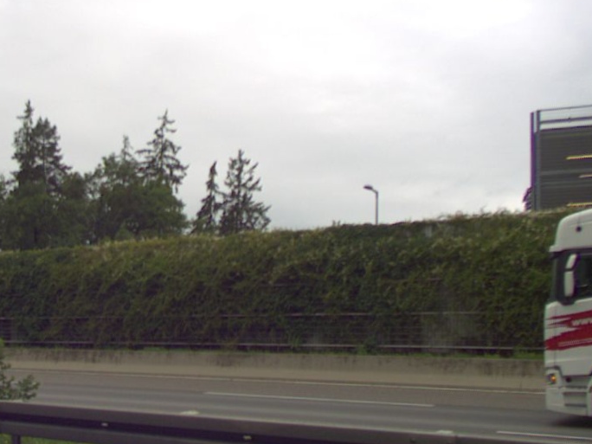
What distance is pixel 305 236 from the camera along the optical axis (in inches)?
1199

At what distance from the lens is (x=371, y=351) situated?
28.3 meters

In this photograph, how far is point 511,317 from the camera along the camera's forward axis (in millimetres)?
26630

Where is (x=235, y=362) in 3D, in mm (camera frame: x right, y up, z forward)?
(-1895, -4434, 28380)

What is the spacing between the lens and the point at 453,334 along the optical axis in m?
27.4

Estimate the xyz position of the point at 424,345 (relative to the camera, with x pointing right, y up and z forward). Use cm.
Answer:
(377, -371, 2788)

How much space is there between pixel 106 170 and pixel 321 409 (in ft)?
191

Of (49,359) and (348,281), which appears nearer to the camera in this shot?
(348,281)

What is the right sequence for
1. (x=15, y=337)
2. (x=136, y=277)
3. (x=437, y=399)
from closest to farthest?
1. (x=437, y=399)
2. (x=136, y=277)
3. (x=15, y=337)

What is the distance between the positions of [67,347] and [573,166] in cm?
3798

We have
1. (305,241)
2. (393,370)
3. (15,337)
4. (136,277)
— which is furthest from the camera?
(15,337)

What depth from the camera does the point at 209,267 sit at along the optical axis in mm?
31240

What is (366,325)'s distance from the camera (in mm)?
28882

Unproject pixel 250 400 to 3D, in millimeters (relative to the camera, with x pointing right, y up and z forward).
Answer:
(-1129, -4470, 22533)

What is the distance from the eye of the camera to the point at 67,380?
3054 cm

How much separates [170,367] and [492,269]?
10.4 meters

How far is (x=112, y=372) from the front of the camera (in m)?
30.5

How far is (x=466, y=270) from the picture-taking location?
27.4 m

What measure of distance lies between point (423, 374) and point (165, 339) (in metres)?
10.2

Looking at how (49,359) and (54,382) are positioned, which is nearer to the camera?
(54,382)

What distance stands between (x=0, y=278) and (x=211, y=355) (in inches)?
440

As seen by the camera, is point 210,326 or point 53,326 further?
point 53,326

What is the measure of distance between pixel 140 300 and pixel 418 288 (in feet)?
34.0
